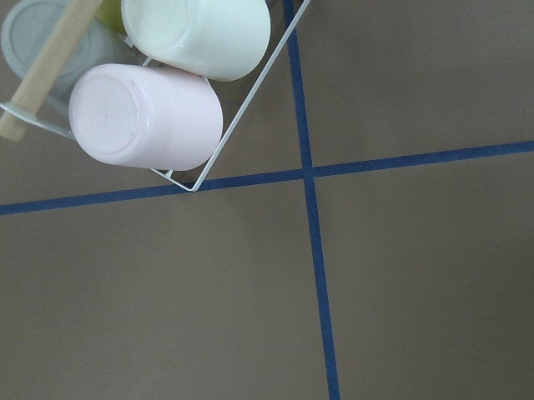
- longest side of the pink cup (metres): 0.10
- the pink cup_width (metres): 0.06
